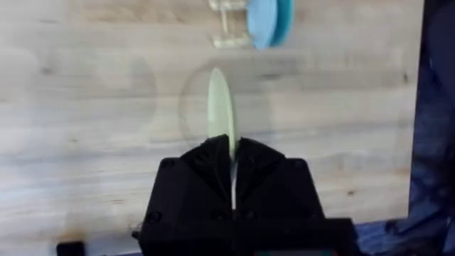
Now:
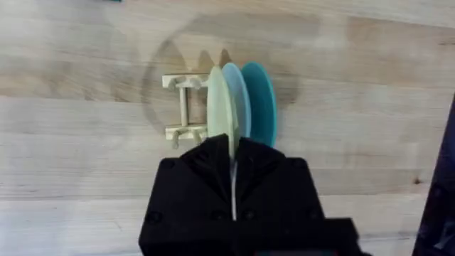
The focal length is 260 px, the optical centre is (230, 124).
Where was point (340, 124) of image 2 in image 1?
[336, 32]
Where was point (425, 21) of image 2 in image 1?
out of view
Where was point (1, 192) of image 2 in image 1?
[103, 92]
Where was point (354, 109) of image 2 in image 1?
[346, 20]
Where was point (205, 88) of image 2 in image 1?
[236, 9]
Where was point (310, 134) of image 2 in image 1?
[315, 41]
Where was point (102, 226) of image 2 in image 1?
[171, 118]
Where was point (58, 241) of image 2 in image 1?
[141, 131]
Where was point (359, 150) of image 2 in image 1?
[354, 52]
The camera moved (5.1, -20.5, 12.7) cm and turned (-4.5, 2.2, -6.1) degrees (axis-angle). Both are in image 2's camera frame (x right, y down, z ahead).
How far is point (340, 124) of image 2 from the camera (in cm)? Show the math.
In image 1: (336, 32)
Lens distortion: small
Without the rotation = (336, 32) rotated by (4.5, -2.2, 6.1) degrees = (338, 22)
Parallax in y = 22 - 124 = -102 px
Pixels from centre = 22 - 124 = -102 px
Depth = (focal length * move down - pixels from centre * move ahead) / parallax = (260 * (-20.5) - (-102) * 12.7) / (-102) = (-5330 - (-1295.4)) / (-102) = -4034.6 / (-102) = 39.6 cm
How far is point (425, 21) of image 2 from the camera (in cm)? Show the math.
In image 1: out of view, so can't triangulate
Depth ~ 38.1 cm
